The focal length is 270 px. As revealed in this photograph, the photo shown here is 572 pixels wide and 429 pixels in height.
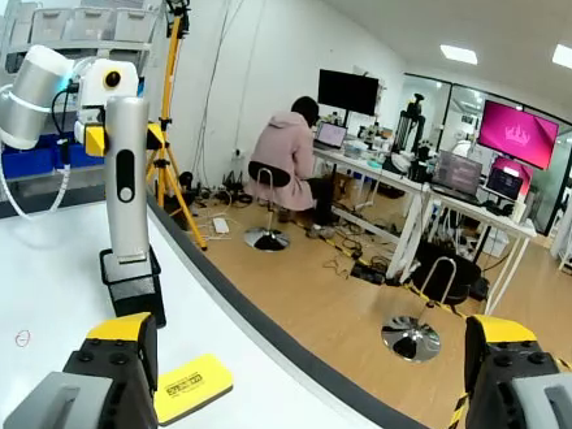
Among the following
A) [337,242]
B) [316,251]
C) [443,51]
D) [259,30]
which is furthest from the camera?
[443,51]

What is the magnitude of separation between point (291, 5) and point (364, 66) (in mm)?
1867

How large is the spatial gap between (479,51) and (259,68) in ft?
11.08

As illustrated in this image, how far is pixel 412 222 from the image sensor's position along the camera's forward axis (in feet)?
5.66

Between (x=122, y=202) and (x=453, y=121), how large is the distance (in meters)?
5.97

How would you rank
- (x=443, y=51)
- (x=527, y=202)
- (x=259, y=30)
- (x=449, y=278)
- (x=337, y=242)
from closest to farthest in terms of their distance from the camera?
(x=449, y=278), (x=527, y=202), (x=337, y=242), (x=259, y=30), (x=443, y=51)

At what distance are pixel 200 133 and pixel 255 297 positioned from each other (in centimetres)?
185.4

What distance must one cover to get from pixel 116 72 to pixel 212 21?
8.734 feet

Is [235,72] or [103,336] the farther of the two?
[235,72]

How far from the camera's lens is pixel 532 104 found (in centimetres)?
329.4

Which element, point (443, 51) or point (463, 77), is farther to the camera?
point (463, 77)

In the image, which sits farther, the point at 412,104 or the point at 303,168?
the point at 412,104

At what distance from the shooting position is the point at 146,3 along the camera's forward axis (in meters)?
1.60

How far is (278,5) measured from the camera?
257.9cm

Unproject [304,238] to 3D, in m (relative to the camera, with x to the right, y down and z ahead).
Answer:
(0.160, 0.206, 2.338)

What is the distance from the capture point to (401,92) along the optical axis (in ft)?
16.93

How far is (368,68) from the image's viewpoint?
4113 millimetres

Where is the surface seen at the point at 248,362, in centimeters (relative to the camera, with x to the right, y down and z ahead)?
(-5.2, 19.2, 31.9)

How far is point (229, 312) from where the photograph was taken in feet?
1.30

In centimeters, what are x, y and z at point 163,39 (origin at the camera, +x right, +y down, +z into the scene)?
(-115.7, -154.8, 193.1)

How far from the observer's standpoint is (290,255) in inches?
81.32

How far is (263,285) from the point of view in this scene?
1.70 m

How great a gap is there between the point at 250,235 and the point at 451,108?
4955 mm
